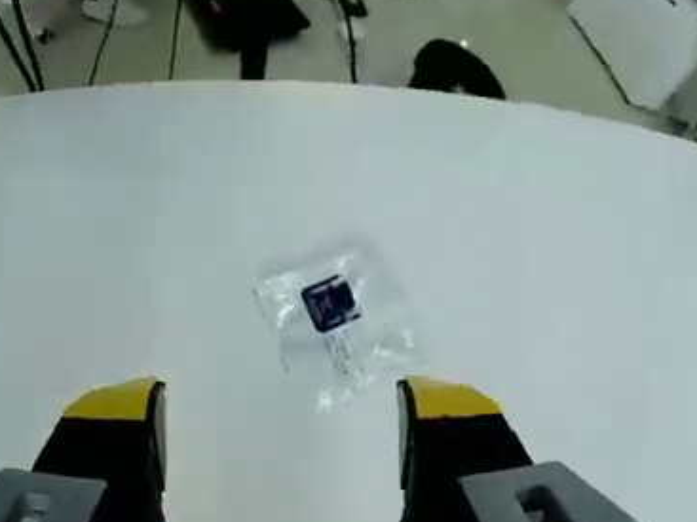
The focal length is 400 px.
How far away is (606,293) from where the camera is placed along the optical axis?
23.2 cm

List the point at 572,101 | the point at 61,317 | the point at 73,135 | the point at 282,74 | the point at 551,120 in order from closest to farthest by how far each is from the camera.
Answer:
the point at 61,317
the point at 73,135
the point at 551,120
the point at 282,74
the point at 572,101

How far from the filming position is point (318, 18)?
51.34 inches

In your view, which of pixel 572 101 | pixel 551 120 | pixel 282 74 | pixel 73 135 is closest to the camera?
pixel 73 135

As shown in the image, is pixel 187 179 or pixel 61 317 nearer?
pixel 61 317

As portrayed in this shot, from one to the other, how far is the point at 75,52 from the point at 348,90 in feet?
4.235

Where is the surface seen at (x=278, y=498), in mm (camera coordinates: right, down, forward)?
(-24, 100, 145)

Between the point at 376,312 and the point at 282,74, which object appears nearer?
the point at 376,312

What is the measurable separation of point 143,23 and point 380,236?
4.539ft

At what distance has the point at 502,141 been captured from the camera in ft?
0.819

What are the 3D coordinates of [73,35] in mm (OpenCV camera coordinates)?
(-936, -771, 982)

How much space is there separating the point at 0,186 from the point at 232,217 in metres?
0.129

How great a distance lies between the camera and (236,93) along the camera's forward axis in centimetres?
20.5

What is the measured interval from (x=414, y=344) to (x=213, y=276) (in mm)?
97

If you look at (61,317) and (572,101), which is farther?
(572,101)

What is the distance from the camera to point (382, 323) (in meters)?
0.183

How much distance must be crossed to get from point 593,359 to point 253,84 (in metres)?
0.266

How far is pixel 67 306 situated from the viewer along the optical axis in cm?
14.4

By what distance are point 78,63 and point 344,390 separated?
1.344m

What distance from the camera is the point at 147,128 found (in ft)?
0.599

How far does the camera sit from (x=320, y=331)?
174mm

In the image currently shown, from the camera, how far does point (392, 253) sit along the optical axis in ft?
0.646

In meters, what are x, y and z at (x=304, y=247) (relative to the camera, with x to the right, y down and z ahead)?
(-0.020, -0.006, 0.185)
